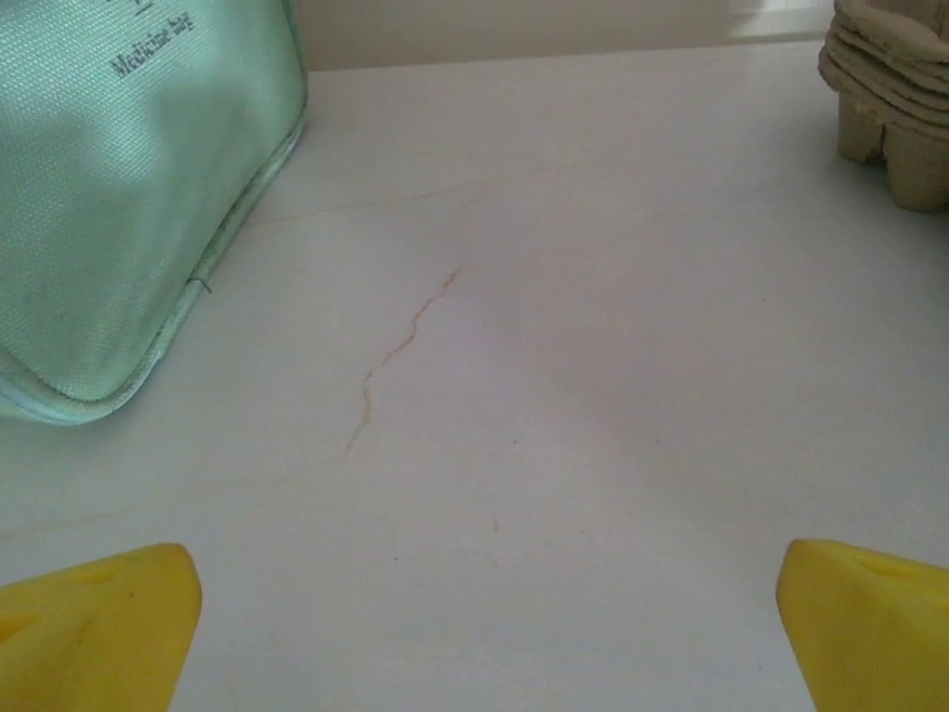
Q: What is the separation between the fingertips and the bag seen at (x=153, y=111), in millimeters?
A: 214 millimetres
